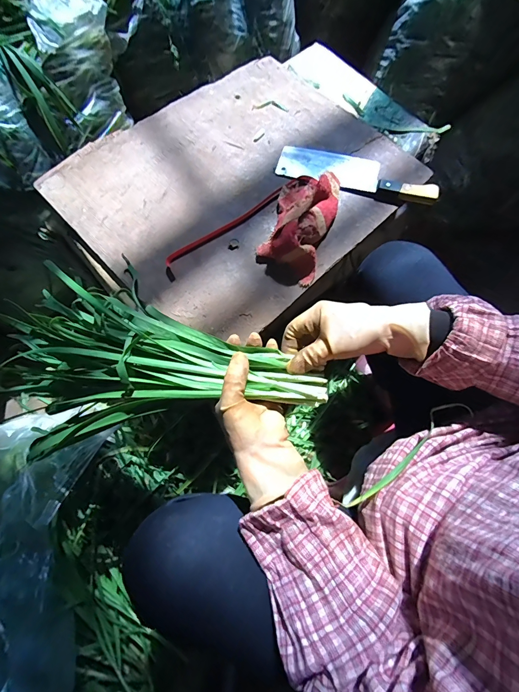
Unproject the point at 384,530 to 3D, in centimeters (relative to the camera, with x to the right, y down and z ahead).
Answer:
(13.0, 19.2, 33.0)

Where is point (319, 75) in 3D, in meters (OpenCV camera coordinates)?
(0.119, -0.540, 0.634)

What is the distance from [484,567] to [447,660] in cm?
6.7

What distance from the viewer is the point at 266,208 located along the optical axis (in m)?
0.531

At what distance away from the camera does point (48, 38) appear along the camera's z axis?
0.522 metres

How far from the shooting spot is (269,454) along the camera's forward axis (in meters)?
0.333

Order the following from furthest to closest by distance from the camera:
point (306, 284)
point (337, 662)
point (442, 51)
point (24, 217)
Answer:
point (442, 51), point (24, 217), point (306, 284), point (337, 662)

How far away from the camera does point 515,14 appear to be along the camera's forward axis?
571mm

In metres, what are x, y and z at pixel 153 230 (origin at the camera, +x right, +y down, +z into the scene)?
(-0.175, -0.190, 0.522)

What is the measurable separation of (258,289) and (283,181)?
21.0cm

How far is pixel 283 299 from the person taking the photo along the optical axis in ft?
1.592

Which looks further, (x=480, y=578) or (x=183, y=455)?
(x=183, y=455)

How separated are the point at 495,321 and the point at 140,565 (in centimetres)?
43.1

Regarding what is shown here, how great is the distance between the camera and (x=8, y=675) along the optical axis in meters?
0.451

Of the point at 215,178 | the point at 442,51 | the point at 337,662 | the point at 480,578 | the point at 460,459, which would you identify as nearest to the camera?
the point at 480,578

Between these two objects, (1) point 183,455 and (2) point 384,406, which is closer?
(1) point 183,455

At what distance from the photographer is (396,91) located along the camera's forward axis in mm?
825

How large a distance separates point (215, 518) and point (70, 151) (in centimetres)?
68.2

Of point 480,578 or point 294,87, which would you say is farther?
point 294,87

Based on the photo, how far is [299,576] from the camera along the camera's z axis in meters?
0.292

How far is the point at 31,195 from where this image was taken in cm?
58.3

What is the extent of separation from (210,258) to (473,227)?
2.625 feet

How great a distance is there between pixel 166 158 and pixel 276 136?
0.660 ft
